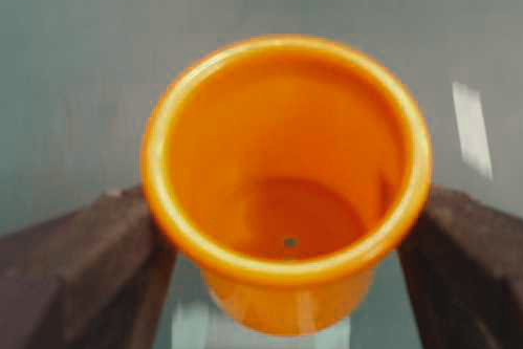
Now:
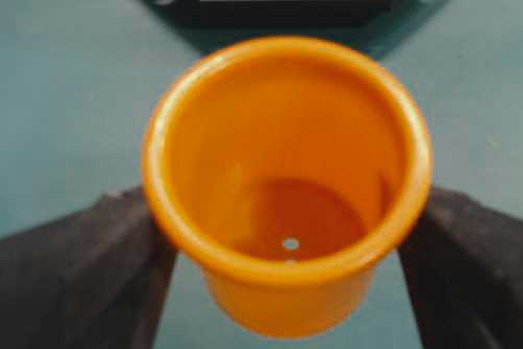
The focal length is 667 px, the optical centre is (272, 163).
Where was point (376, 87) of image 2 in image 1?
moved
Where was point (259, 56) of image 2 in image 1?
moved
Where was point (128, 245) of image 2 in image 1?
on the gripper
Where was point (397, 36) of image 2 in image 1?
out of view
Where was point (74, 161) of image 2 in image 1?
out of view
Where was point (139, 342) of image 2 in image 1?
on the gripper
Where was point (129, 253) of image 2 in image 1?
on the gripper
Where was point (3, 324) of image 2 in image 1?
on the gripper
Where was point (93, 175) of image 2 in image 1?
out of view
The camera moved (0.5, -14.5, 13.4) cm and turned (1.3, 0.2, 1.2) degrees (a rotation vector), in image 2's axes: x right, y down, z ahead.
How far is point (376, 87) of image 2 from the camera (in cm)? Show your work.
In image 1: it moved, so can't triangulate
Depth ≈ 13.1 cm
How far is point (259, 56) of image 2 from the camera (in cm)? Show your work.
In image 1: it moved, so can't triangulate
Depth ≈ 13.5 cm
